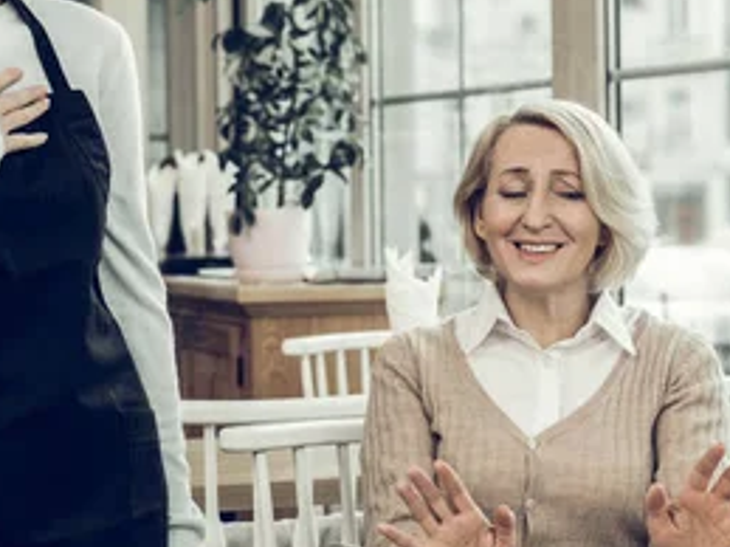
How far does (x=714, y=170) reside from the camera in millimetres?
30731

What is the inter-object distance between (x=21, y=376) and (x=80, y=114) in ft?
0.80

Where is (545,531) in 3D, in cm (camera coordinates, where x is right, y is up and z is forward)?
(22, -31, 244)

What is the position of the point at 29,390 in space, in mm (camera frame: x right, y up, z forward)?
(-289, -101, 1728)

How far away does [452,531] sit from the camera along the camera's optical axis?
7.16 feet

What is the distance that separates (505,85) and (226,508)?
212 cm

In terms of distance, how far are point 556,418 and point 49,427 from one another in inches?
37.2

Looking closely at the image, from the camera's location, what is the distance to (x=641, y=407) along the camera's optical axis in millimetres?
2491

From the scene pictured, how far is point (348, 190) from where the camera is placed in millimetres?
5999

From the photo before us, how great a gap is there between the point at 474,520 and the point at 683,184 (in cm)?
2836

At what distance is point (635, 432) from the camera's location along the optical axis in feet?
8.13

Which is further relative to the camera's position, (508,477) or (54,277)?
(508,477)

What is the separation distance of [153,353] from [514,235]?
858 millimetres

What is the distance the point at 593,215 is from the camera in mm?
2640

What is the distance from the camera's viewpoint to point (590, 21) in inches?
177

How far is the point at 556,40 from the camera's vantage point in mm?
4621

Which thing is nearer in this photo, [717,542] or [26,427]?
[26,427]

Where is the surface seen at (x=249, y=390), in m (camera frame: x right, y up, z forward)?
(-0.30, -0.30, 5.14)

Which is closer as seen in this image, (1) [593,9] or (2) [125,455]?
(2) [125,455]

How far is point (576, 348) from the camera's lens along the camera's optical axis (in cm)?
258

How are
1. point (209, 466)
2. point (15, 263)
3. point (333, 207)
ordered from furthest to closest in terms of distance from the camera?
point (333, 207), point (209, 466), point (15, 263)

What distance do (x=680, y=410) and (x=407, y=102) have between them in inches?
127

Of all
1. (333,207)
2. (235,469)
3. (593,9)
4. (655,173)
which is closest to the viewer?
(235,469)
